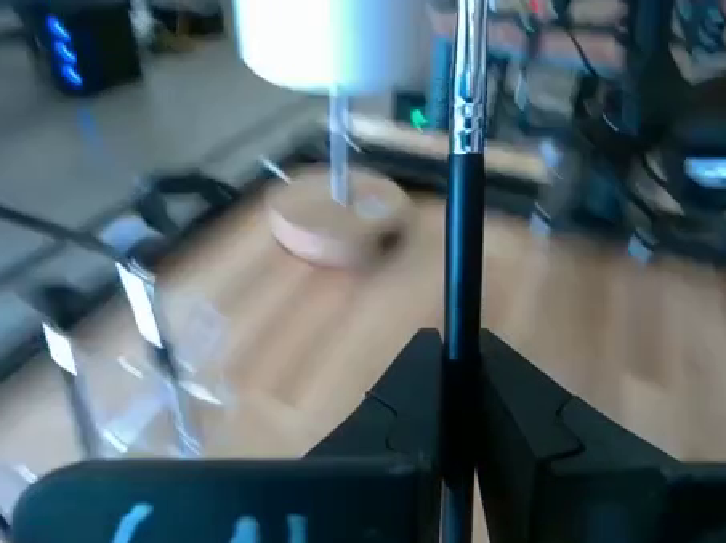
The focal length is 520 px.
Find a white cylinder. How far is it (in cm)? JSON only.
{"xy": [330, 29], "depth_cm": 37.8}
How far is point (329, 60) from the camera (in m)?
0.388
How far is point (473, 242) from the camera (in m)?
0.088
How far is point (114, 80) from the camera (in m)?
3.183
